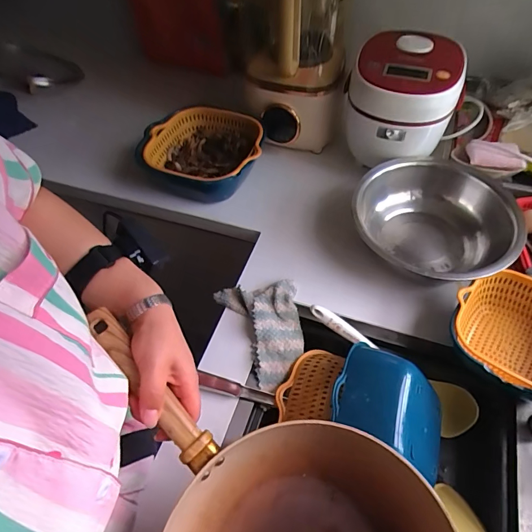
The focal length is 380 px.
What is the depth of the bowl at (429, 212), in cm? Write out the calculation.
Edges: (352, 198), (524, 241)
Actual size ≈ 32.9 cm
Size in the image = √((524 − 352)² + (241 − 198)²) = 177 px
Distance = focal length × actual size / size in the image = 380 × 32.9 / 177 = 70.6 cm
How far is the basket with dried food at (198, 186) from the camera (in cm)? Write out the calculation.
Edges: (136, 152), (261, 152)
Actual size ≈ 27.1 cm
Size in the image = 261 − 136 = 125 px
Distance = focal length × actual size / size in the image = 380 × 27.1 / 125 = 82.4 cm
